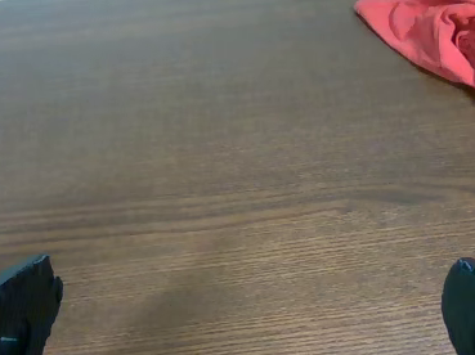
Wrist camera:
Depth-wise, along the approach, the red garment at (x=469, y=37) lies in front of the fingers by 0.30 meters.
The lateral offset of the red garment from the gripper fingertips is 0.20 meters to the right.
